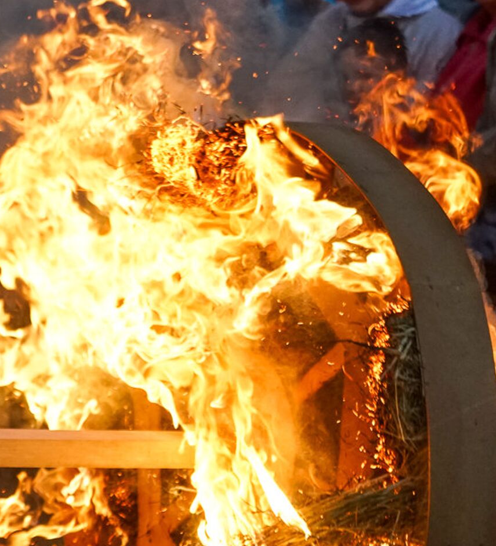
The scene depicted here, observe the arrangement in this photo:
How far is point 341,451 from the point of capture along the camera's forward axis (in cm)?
880

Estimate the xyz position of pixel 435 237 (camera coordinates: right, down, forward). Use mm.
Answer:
(451, -85, 8032)

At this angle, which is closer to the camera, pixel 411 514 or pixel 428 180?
pixel 411 514

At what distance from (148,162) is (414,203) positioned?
144 cm

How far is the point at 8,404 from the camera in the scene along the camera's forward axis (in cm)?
1201

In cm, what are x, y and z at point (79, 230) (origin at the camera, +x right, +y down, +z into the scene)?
(-48, -12, 964)

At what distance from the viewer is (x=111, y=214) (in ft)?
31.4

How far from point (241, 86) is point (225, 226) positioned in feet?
6.09

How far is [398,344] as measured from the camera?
8210mm

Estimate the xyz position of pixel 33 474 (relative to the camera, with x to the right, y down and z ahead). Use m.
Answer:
(-0.95, 0.90, 14.88)

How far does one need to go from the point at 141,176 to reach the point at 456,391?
82.8 inches

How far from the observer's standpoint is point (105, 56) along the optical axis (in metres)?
9.83

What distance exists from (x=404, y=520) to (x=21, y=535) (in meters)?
1.88

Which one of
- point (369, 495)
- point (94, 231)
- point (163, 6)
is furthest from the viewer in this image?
point (163, 6)

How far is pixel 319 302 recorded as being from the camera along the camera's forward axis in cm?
917

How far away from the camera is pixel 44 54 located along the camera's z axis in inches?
407

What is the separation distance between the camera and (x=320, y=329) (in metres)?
9.29

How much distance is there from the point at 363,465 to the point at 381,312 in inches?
16.6

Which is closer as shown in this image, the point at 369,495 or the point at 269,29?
the point at 369,495

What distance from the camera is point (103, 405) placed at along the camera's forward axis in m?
10.1

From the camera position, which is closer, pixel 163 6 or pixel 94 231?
pixel 94 231

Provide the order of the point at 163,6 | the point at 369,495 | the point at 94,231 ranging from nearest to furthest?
the point at 369,495 < the point at 94,231 < the point at 163,6

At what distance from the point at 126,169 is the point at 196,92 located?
0.41 m
